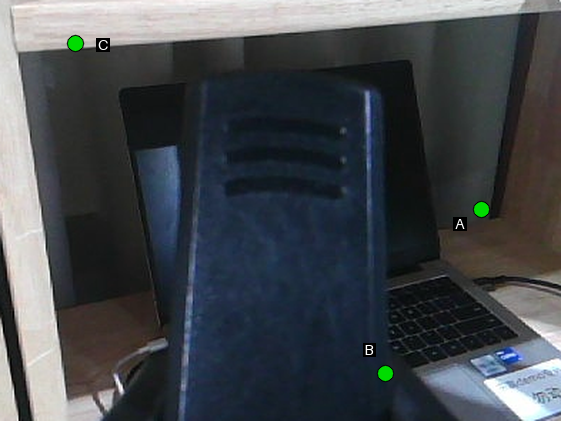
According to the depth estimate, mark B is 9.2 centimeters from the camera.
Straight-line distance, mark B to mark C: 24.0 centimeters.
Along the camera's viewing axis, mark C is 29.2 centimeters out.
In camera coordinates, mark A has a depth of 97.1 centimeters.
